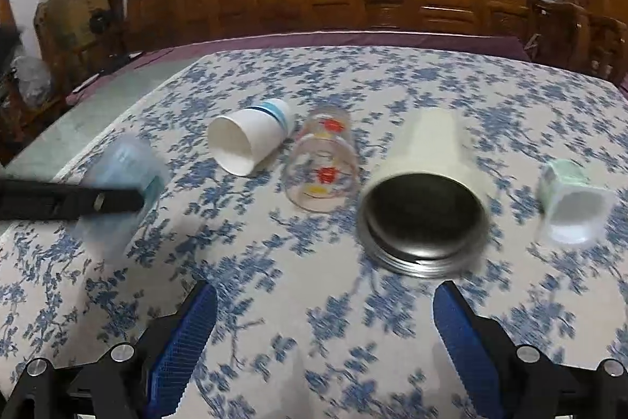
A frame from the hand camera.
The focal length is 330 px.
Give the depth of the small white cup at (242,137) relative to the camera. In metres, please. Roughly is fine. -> 0.33 metres
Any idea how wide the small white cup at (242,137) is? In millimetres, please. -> 58 millimetres
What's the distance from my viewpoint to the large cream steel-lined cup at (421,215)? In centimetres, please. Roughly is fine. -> 24 centimetres
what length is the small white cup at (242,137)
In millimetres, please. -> 102 millimetres
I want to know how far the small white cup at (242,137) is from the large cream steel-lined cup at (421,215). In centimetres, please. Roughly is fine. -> 19 centimetres
